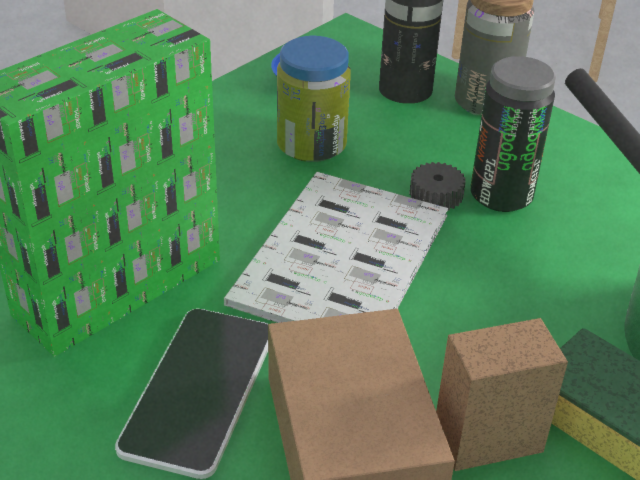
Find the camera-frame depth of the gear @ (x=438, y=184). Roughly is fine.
roughly 38 in

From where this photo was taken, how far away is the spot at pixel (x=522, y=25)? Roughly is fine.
roughly 40 in

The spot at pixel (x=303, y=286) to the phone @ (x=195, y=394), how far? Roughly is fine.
roughly 6 in

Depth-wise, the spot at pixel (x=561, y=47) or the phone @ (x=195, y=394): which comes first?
the phone @ (x=195, y=394)

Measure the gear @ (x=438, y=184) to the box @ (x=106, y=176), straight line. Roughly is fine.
roughly 14 in

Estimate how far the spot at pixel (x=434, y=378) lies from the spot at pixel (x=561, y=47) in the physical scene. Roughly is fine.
roughly 92 in

